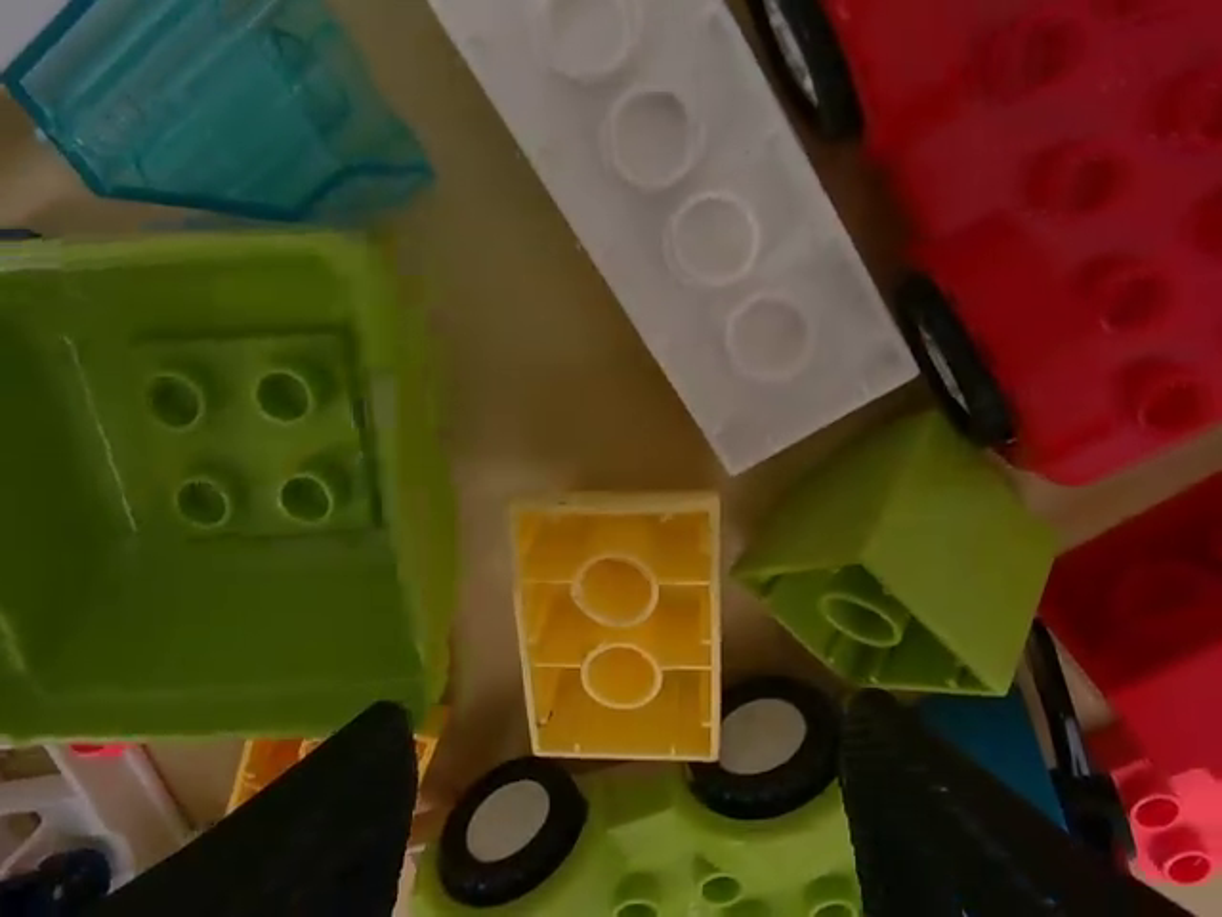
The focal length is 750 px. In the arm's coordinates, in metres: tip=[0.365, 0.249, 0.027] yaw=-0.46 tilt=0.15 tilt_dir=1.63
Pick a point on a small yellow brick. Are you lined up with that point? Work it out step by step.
Small yellow brick: pixel (619, 633)
Where the gripper would land: (642, 627)
Offset right in the picture ≈ -0.004 m
Offset up in the picture ≈ -0.003 m
Picture right, in the arm's axes = (cos(yaw), sin(yaw)) = (cos(-0.46), sin(-0.46)) = (0.896, -0.444)
Picture up, in the arm's axes = (-sin(yaw), cos(yaw)) = (0.444, 0.896)
Move = offset right × picture right + offset up × picture up = -0.004 × (0.896, -0.444) + (-0.003) × (0.444, 0.896) = (-0.005, -0.001) m
Target = tip + move = (0.365, 0.249) + (-0.005, -0.001) = (0.360, 0.248) m
Length of the move = √((-0.005)² + (-0.001)²) = 0.005 m
Lined up (within 0.02 m)? 0.005 < 0.02, so yes
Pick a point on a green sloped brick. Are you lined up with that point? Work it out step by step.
Green sloped brick: pixel (898, 553)
Where the gripper would land: (642, 627)
Offset right in the picture ≈ 0.038 m
Offset up in the picture ≈ 0.016 m
Picture right, in the arm's axes = (cos(yaw), sin(yaw)) = (cos(-0.46), sin(-0.46)) = (0.896, -0.444)
Picture up, in the arm's axes = (-sin(yaw), cos(yaw)) = (0.444, 0.896)
Move = offset right × picture right + offset up × picture up = 0.038 × (0.896, -0.444) + 0.016 × (0.444, 0.896) = (0.041, -0.003) m
Target = tip + move = (0.365, 0.249) + (0.041, -0.003) = (0.406, 0.246) m
Length of the move = √(0.041² + (-0.003)²) = 0.041 m
Lined up (within 0.02 m)? 0.041 ≥ 0.02, so no
